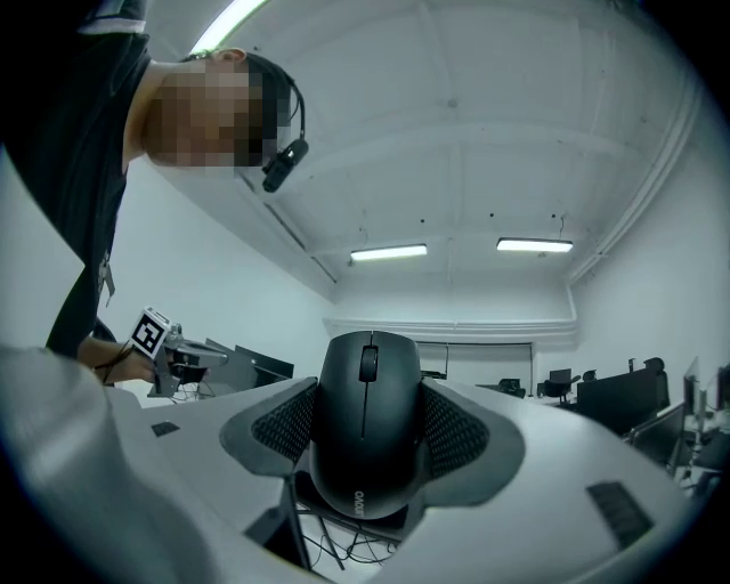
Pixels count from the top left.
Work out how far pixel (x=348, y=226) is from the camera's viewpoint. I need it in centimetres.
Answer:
About 309cm
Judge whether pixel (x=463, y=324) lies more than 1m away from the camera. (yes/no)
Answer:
Yes
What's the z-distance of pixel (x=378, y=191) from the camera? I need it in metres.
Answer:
About 2.33m
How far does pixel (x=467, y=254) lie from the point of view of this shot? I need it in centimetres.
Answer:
About 313cm
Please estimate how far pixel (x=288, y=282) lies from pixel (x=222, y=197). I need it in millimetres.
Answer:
About 1780mm
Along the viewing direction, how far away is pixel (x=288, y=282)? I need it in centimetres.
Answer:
About 307cm
